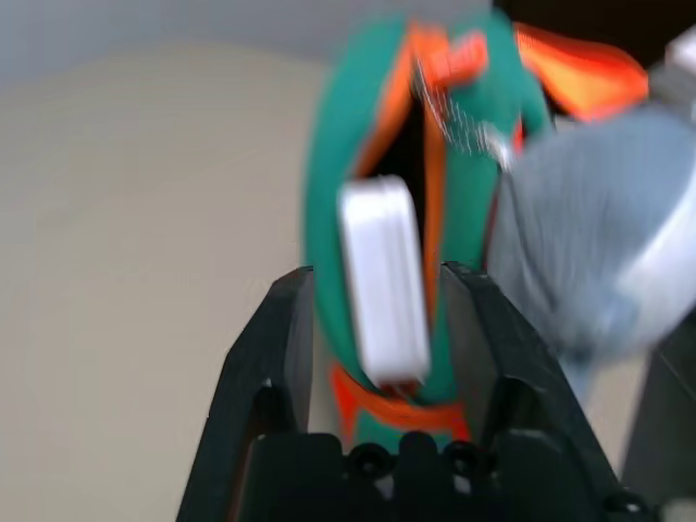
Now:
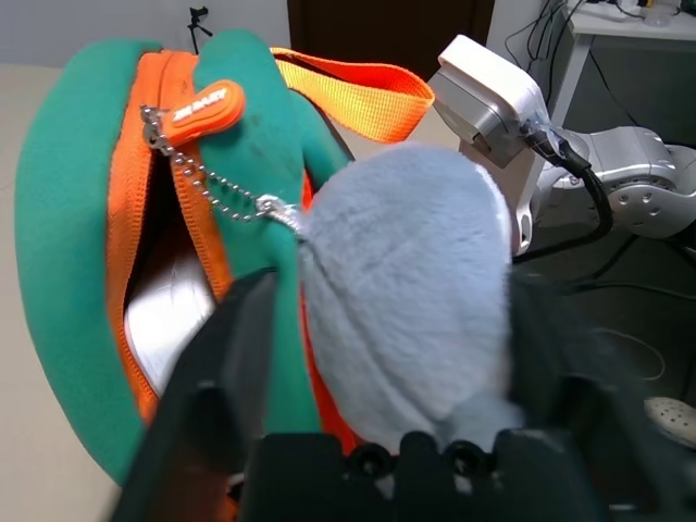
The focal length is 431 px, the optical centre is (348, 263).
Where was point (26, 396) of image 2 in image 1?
[239, 297]
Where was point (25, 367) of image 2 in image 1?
[241, 277]
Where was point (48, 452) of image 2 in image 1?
hidden
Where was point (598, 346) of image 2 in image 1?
on the gripper
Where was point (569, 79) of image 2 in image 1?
out of view
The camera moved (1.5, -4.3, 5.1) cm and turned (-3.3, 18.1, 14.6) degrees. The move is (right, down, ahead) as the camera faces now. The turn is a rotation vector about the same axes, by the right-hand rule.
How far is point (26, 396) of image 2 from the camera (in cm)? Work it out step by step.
Same point in image 1: (239, 297)
Lens distortion: small
Corrected for the turn = (239, 297) rotated by (3.3, -18.1, -14.6) degrees = (90, 324)
Parallax in y = 324 - 396 = -72 px
Pixels from centre = 324 - 263 = 61 px
Depth = (focal length × move down - pixels from centre × move ahead) / parallax = (431 × (-4.3) - 61 × 5.1) / (-72) = (-1853.3 - 311.1) / (-72) = -2164.4 / (-72) = 30.1 cm
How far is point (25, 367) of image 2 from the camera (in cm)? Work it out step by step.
Same point in image 1: (241, 277)
Lens distortion: small
Corrected for the turn = (241, 277) rotated by (3.3, -18.1, -14.6) degrees = (85, 302)
Parallax in y = 302 - 367 = -65 px
Pixels from centre = 302 - 263 = 39 px
Depth = (focal length × move down - pixels from centre × move ahead) / parallax = (431 × (-4.3) - 39 × 5.1) / (-65) = (-1853.3 - 198.9) / (-65) = -2052.2 / (-65) = 31.6 cm
